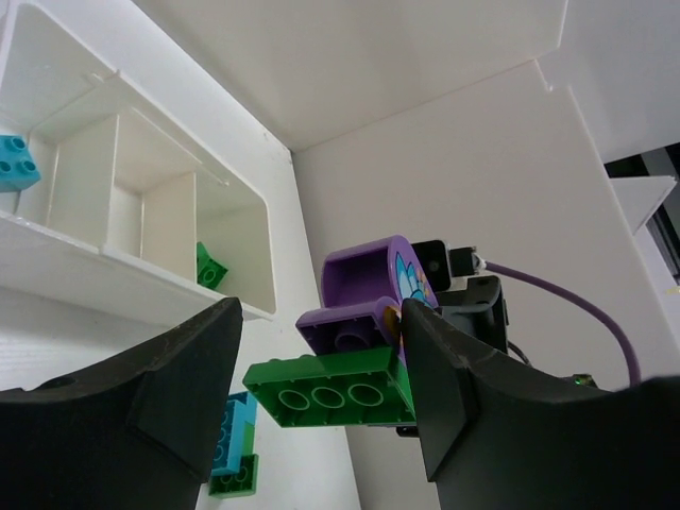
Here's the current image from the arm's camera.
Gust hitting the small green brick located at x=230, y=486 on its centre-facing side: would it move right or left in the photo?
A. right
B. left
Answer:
B.
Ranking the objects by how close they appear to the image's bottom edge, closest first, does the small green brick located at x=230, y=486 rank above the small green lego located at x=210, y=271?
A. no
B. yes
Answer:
B.
